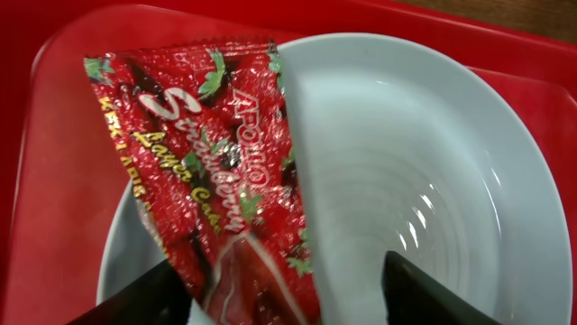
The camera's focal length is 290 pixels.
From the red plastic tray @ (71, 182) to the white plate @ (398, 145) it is 13.2 cm.
